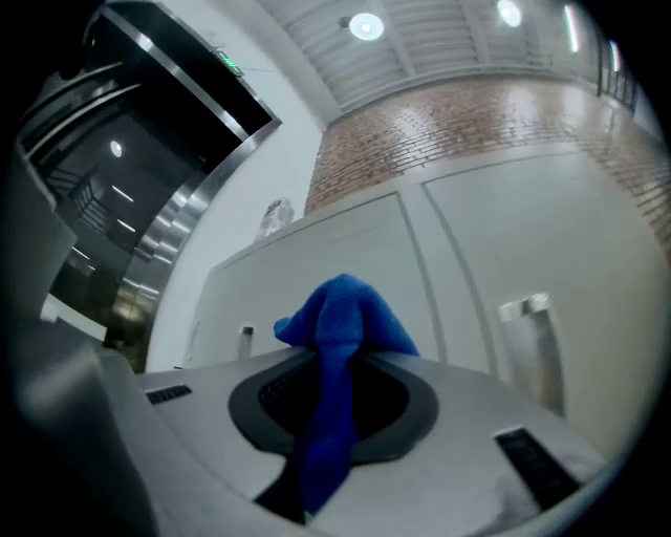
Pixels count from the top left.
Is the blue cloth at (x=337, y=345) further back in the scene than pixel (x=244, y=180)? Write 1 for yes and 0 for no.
0
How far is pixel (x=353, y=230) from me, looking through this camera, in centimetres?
around 18 centimetres
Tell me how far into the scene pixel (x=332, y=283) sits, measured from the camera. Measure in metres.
around 0.10 metres
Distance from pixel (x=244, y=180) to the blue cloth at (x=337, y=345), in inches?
around 36 inches
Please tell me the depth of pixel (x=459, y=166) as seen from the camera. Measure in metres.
around 0.14 metres
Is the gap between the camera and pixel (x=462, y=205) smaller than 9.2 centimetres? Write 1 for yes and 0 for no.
0
